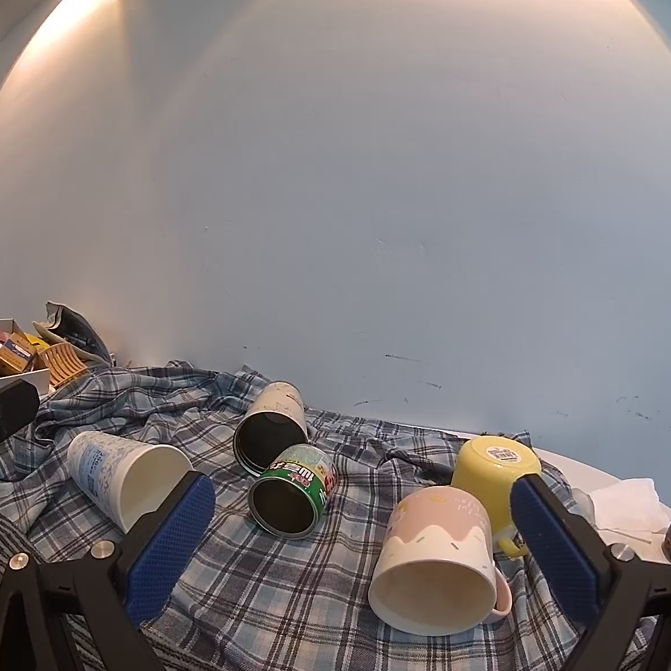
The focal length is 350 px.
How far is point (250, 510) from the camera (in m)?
0.292
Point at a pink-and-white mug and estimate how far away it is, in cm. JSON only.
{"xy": [435, 583], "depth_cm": 18.5}
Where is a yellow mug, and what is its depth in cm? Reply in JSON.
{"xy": [490, 462], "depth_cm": 28.8}
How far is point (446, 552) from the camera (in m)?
0.183
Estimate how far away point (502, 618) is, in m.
0.208
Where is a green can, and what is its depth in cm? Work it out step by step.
Pixel: (289, 495)
Endpoints: (264, 471), (324, 509)
Size in the image = √((324 − 264)² + (509 − 471)²) = 71 px
Actual size ≈ 6.0 cm
Depth = focal length × actual size / size in the image = 350 × 6.0 / 71 = 29.6 cm
